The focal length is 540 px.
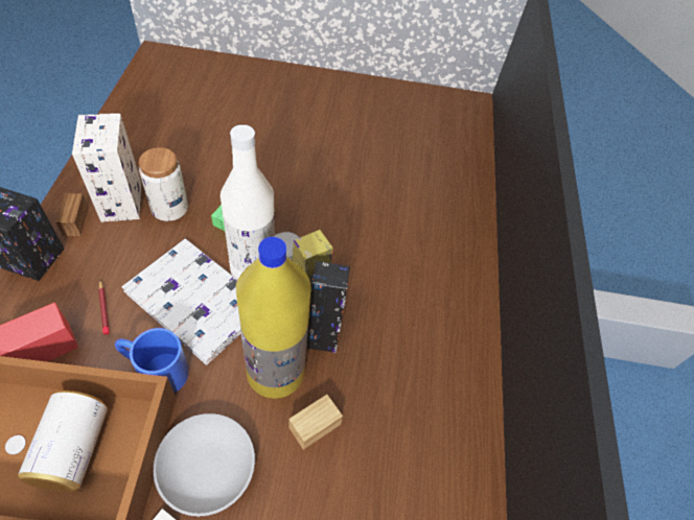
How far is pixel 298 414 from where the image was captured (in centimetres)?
75.4

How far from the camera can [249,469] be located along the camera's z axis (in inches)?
28.21

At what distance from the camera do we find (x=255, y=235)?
80.0 centimetres

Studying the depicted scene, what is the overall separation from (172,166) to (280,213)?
0.704 feet

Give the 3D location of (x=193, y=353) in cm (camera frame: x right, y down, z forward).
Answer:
(-23.5, 14.3, 82.7)

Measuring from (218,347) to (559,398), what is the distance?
0.478m

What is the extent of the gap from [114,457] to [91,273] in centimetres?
31.8

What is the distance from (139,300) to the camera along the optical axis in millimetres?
857

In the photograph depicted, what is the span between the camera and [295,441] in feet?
2.514

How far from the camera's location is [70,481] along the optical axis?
2.144 ft

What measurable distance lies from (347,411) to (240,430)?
0.157 metres

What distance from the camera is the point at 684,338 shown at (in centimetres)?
172.3

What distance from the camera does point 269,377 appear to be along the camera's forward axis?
73.9 centimetres

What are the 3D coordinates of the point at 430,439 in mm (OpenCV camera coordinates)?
(119, 258, 788)

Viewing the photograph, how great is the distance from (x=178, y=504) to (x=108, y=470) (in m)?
0.113

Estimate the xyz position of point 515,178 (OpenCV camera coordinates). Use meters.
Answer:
(0.295, -0.144, 0.967)

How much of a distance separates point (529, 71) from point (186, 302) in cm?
72.5

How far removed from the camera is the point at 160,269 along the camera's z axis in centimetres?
89.4
